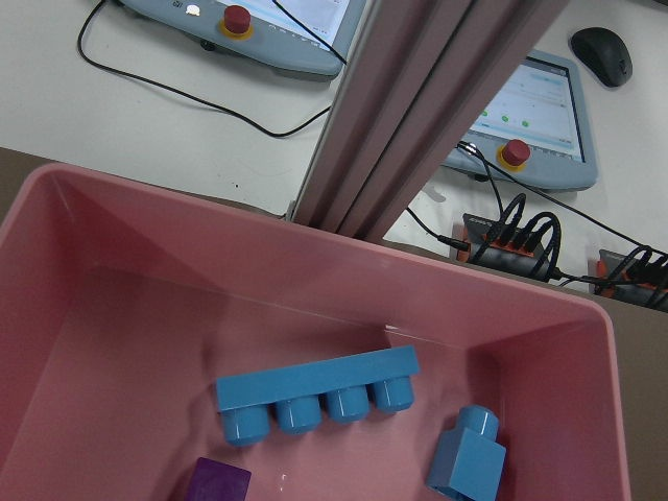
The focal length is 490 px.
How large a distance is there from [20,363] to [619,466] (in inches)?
12.49

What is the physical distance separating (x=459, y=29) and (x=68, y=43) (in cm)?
49.5

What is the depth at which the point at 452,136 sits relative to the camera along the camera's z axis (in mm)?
232

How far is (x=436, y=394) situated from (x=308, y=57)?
40.1 cm

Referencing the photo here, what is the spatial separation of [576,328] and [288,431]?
18.8 centimetres

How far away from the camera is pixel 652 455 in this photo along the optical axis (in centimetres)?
37.1

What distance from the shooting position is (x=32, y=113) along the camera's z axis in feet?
1.557

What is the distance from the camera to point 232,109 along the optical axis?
1.768 ft

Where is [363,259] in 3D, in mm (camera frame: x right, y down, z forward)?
(16, 3, 273)

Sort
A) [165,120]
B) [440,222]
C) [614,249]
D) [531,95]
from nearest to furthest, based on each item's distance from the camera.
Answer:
[165,120], [440,222], [614,249], [531,95]

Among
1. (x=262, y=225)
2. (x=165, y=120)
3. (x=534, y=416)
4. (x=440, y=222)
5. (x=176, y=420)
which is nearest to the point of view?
(x=262, y=225)

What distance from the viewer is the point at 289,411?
0.939 ft

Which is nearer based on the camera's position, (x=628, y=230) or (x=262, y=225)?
(x=262, y=225)

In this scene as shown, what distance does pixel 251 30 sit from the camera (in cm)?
54.9

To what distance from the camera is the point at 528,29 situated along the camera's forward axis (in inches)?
7.00

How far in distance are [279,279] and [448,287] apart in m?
0.104

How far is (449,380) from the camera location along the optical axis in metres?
0.351

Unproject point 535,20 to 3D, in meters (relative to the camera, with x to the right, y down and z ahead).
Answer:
(0.072, -0.084, 0.174)

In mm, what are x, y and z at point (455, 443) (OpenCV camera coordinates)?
(77, 120, 307)

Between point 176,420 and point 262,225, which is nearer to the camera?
point 262,225

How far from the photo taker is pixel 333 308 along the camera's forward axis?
1.101ft

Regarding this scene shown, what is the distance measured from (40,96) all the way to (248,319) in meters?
0.347

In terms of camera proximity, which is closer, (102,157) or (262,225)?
(262,225)
